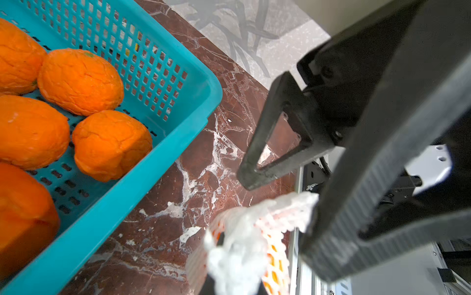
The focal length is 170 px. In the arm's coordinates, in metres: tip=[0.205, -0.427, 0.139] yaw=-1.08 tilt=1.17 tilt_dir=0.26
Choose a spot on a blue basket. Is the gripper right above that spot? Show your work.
Blue basket: at (133, 52)
Where the gripper would land: (234, 240)
Offset right in the image ≈ -0.112 m
Offset up in the image ≈ 0.189 m
Image right, in the arm's axes = (cos(yaw), sin(yaw)) = (cos(-1.08), sin(-1.08)) = (0.471, -0.882)
Image up, in the arm's axes = (-sin(yaw), cos(yaw)) = (0.882, 0.471)
Move = offset right × image right + offset up × image up = -0.112 × (0.471, -0.882) + 0.189 × (0.882, 0.471) = (0.114, 0.188) m
New position = tip + move = (0.205, -0.427) + (0.114, 0.188) = (0.319, -0.239) m
Distance to move = √(0.114² + 0.188²) = 0.220 m
Lined up (within 0.02 m)? 0.220 ≥ 0.02, so no
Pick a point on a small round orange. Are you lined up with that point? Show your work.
Small round orange: at (79, 81)
Where the gripper would land: (234, 240)
Offset right in the image ≈ -0.139 m
Offset up in the image ≈ 0.128 m
Image right, in the arm's axes = (cos(yaw), sin(yaw)) = (cos(-1.08), sin(-1.08)) = (0.471, -0.882)
Image up, in the arm's axes = (-sin(yaw), cos(yaw)) = (0.882, 0.471)
Move = offset right × image right + offset up × image up = -0.139 × (0.471, -0.882) + 0.128 × (0.882, 0.471) = (0.047, 0.183) m
New position = tip + move = (0.205, -0.427) + (0.047, 0.183) = (0.252, -0.244) m
Distance to move = √(0.047² + 0.183²) = 0.189 m
Lined up (within 0.02 m)? 0.189 ≥ 0.02, so no
